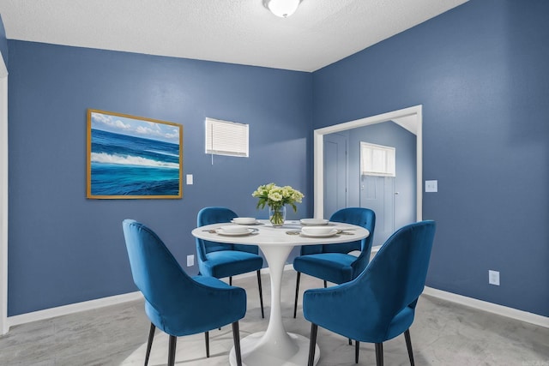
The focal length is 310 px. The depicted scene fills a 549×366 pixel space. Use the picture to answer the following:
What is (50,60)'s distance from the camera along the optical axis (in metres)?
2.66

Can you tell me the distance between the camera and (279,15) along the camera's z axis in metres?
2.55

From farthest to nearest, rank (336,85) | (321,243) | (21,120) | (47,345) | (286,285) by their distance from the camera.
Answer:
(336,85) > (286,285) > (21,120) > (47,345) > (321,243)

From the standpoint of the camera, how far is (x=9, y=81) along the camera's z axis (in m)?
2.50

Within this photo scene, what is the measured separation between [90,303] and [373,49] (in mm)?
4011

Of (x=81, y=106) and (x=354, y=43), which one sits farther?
(x=354, y=43)

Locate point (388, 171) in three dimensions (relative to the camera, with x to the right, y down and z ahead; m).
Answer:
(2.14, -0.21, 5.82)

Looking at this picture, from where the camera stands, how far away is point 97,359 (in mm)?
1938

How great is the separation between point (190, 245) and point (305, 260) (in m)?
1.53

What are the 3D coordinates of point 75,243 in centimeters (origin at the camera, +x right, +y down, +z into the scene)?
(-178, 54, 276)

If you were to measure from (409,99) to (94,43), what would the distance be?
3153 mm

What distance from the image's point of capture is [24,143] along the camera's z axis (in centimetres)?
255

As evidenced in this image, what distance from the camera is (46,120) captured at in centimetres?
264

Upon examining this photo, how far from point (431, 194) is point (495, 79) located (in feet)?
3.82

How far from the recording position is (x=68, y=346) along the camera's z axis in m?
2.11

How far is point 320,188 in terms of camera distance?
14.4 feet

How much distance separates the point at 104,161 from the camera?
288 centimetres

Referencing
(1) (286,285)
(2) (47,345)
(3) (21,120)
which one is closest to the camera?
(2) (47,345)

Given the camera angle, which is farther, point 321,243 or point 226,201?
point 226,201

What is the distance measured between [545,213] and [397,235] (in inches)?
79.8

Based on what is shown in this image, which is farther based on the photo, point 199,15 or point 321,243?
point 199,15

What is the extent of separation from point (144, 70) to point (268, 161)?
1.76 m

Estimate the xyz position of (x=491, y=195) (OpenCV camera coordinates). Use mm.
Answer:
(1916, 106, 2730)
